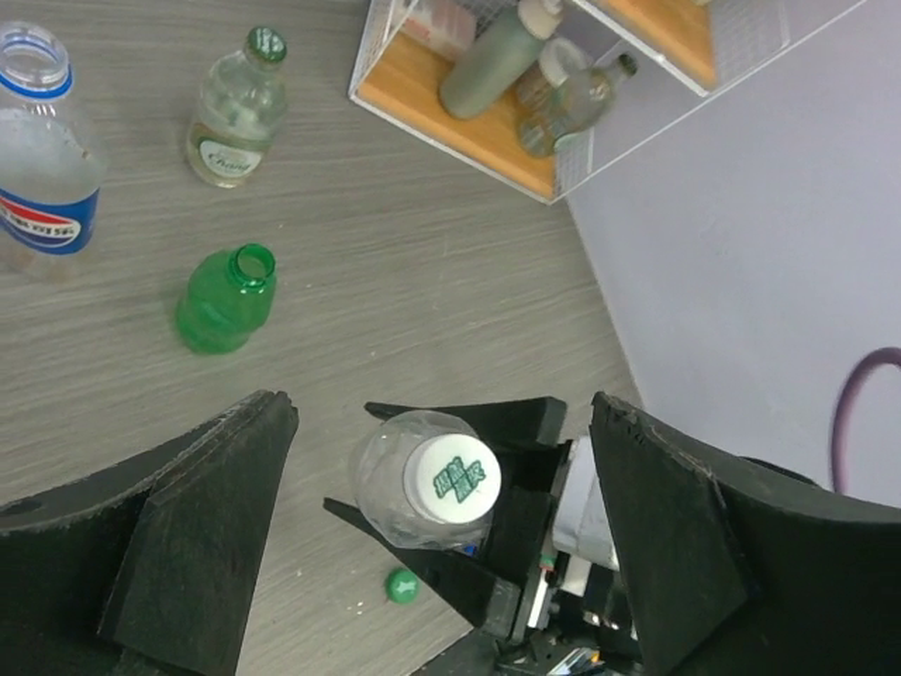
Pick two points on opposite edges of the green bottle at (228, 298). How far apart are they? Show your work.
Real size ≈ 5.7 cm
Endpoints: (189, 281), (267, 316)
Size in the image = √((267 - 189)² + (316 - 281)²) = 85 px
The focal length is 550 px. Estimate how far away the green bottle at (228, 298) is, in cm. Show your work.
Distance = focal length · real size / size in the image = 550 · 5.7 / 85 = 36.9 cm
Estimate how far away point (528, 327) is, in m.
0.68
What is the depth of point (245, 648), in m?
0.43
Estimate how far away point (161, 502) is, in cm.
8.3
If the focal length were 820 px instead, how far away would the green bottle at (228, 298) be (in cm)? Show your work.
Distance = focal length · real size / size in the image = 820 · 5.7 / 85 = 55.0 cm
